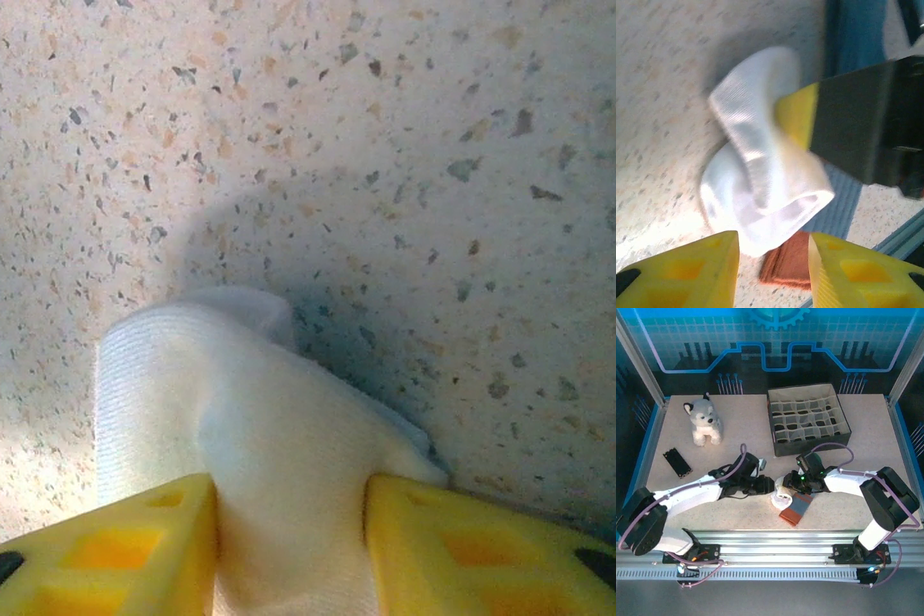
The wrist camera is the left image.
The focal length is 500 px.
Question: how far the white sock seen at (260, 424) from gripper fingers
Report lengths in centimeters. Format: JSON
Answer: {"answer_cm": 1.9}

